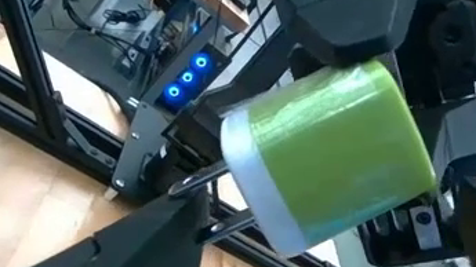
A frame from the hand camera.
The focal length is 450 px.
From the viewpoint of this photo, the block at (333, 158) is nine centimetres away.
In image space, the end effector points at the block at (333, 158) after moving up.
